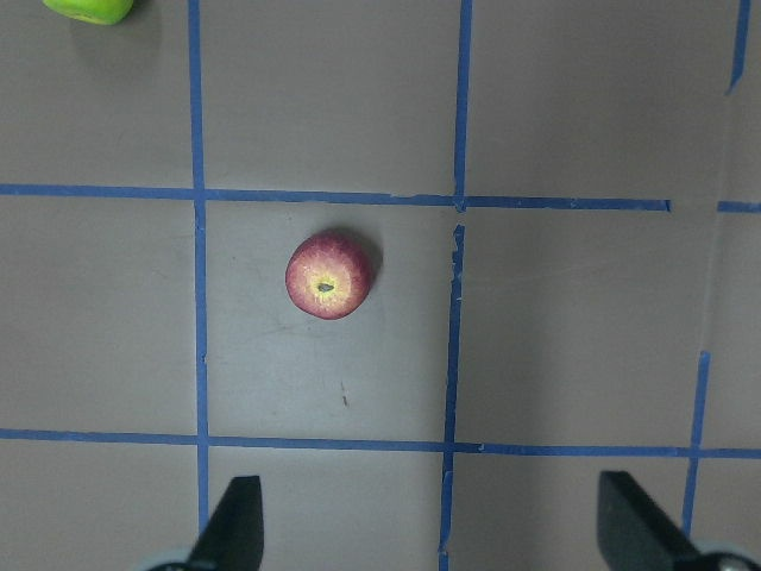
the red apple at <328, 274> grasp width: 0.07 m
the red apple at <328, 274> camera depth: 0.45 m
